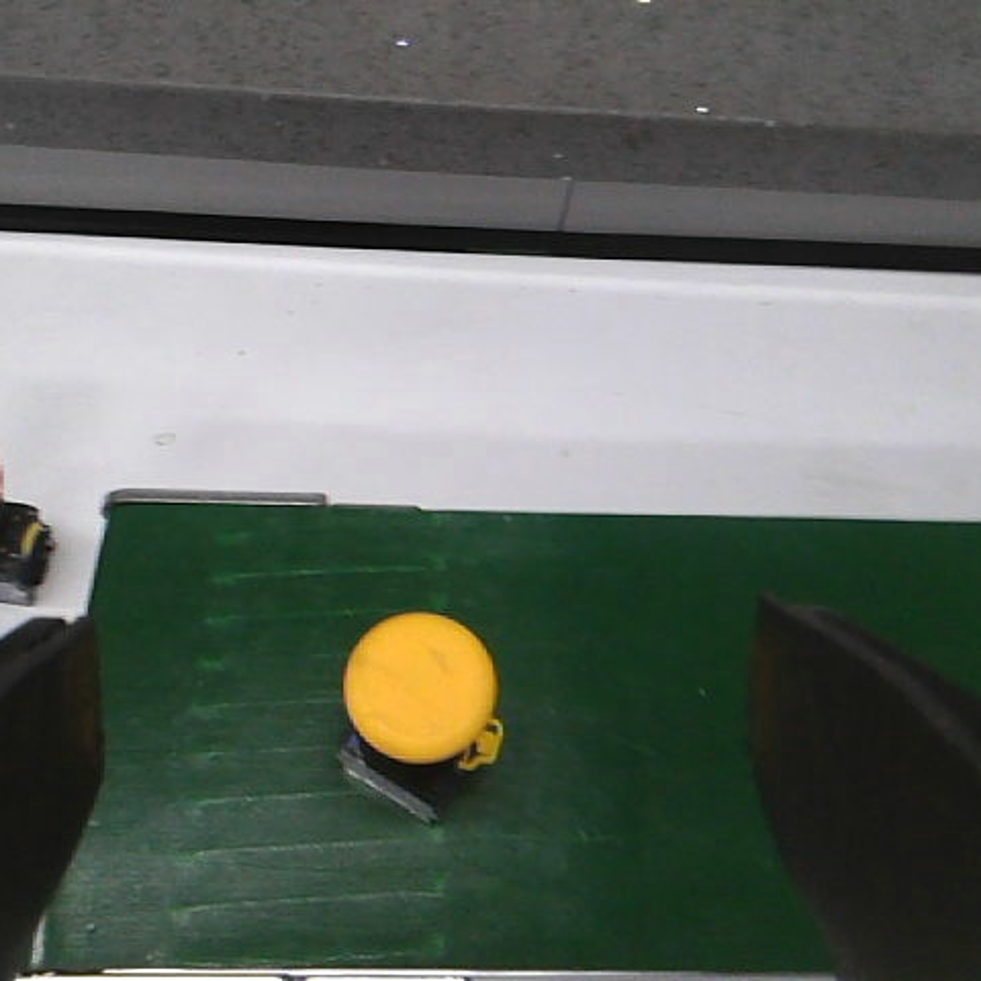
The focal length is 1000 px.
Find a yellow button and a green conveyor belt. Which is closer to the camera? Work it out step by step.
Yellow button: at (417, 675), depth ≈ 27.3 cm
Green conveyor belt: at (614, 847), depth ≈ 30.1 cm
Compare the depths: 27.3 < 30.1
Closer: yellow button
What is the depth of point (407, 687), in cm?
27.2
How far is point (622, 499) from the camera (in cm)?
43.7
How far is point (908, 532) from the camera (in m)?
0.357
